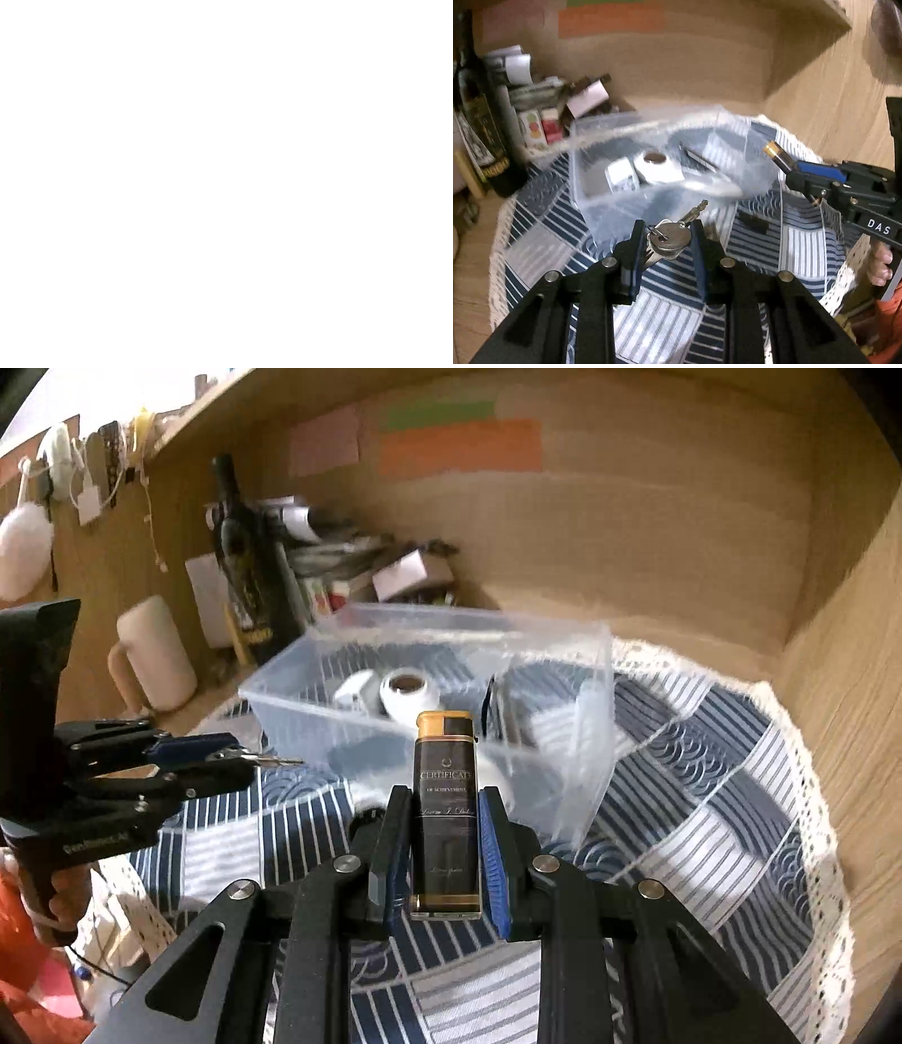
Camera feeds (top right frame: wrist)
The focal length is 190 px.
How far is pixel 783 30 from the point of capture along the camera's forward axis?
0.33 metres

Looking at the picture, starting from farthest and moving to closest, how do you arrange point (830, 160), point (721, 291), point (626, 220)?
point (830, 160) → point (626, 220) → point (721, 291)

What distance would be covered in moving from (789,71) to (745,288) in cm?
51.8

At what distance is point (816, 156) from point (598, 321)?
1.600ft

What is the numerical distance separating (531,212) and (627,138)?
207mm

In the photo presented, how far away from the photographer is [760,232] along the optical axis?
9.00 inches

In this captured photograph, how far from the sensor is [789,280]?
0.213ft

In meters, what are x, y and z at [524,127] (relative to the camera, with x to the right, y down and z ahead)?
(-0.239, -0.085, 0.225)

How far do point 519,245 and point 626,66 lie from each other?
0.36 meters

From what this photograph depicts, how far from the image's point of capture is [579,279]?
72mm

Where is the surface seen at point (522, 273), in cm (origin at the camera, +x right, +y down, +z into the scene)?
(-16.2, 9.9, 13.8)

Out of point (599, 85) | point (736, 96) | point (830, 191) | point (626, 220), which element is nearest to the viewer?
point (830, 191)

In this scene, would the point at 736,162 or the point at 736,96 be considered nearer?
the point at 736,162

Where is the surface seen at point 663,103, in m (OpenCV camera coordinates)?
(-0.030, -0.179, 0.414)

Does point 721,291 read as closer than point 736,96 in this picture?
Yes

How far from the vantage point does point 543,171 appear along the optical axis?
0.819 feet

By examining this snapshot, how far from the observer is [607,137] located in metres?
0.31

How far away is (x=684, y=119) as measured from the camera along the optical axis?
12.69 inches

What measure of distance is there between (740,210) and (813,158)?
27.8 centimetres

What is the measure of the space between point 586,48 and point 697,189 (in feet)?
1.08

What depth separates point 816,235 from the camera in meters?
0.22

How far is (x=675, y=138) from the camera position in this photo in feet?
1.18

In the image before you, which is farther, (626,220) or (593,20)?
(593,20)
